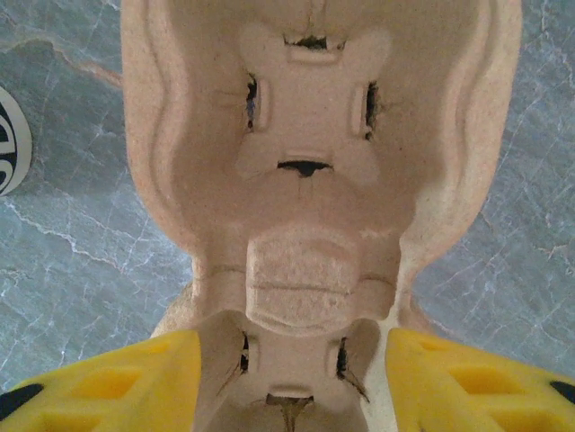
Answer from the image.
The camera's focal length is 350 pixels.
depth order pixel 166,105 vs pixel 129,335 - farther:
Pixel 129,335.
distance camera to pixel 488,250:
6.9 inches.
d(pixel 402,351, pixel 166,105):
3.4 inches.
pixel 153,274 z distance from camera:
7.2 inches.
